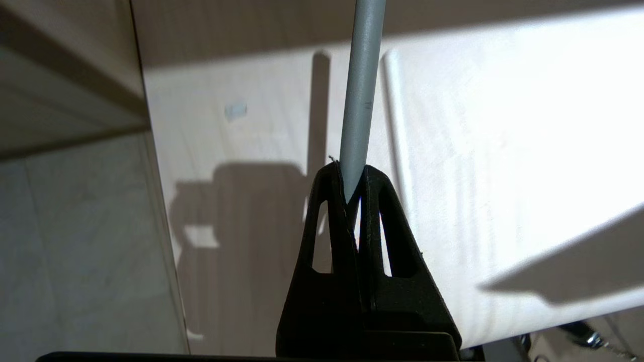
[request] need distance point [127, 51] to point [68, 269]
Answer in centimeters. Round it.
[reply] 88 centimeters
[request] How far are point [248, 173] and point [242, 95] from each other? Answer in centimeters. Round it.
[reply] 4 centimeters
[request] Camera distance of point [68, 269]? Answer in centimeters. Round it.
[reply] 81 centimeters
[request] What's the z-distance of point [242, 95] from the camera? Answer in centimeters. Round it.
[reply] 19 centimeters
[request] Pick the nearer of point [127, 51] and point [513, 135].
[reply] point [127, 51]
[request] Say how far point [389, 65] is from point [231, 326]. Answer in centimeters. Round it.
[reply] 18 centimeters
